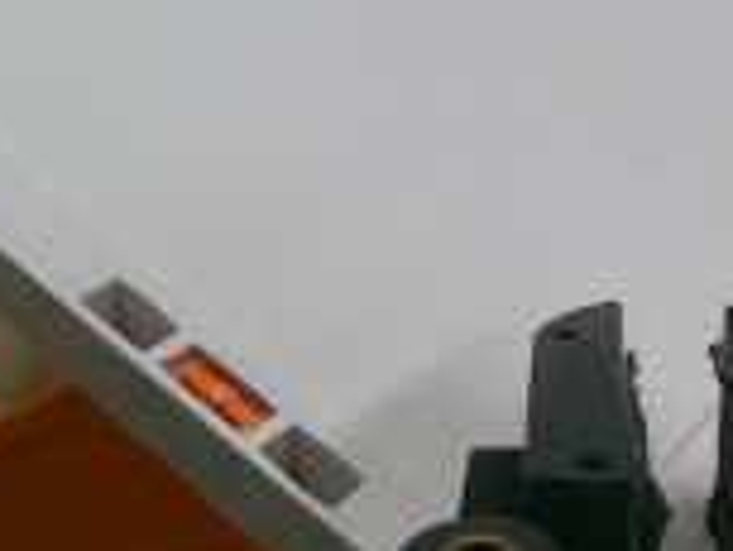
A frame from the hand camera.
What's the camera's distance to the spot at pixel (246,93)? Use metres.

0.147 metres

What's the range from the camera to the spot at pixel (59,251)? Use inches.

4.4 inches

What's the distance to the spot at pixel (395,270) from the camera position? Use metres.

0.120 metres

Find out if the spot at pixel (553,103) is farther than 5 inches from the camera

Yes

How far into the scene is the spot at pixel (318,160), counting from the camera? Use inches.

5.4 inches

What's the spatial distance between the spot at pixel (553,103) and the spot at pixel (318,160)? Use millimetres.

43 millimetres

